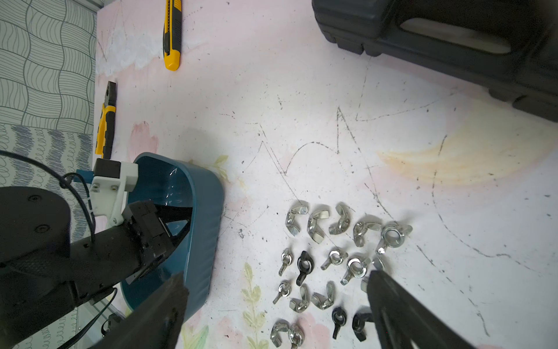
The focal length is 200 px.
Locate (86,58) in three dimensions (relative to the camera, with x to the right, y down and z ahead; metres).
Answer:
(-0.537, -0.297, 0.552)

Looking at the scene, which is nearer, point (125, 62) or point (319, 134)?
point (319, 134)

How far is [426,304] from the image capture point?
0.613 feet

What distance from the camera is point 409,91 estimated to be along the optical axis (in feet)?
0.634

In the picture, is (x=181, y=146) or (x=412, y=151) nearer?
(x=412, y=151)

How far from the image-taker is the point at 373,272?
93 millimetres

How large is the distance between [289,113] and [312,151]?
5.6 centimetres

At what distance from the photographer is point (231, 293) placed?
30.4 centimetres

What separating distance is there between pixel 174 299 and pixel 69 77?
2.415ft

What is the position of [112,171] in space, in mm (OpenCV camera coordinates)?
(-208, 1, 249)

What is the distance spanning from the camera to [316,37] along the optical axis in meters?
0.238

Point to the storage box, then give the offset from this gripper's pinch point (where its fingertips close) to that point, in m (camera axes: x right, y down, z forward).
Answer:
(205, 211), offset (-0.096, 0.001, 0.169)

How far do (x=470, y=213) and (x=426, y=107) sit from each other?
97 mm

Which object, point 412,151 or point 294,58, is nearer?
point 412,151

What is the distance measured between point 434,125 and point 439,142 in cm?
1.6

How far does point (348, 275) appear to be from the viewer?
0.209m

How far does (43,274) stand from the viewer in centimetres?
15.4

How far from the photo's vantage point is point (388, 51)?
17.3 cm
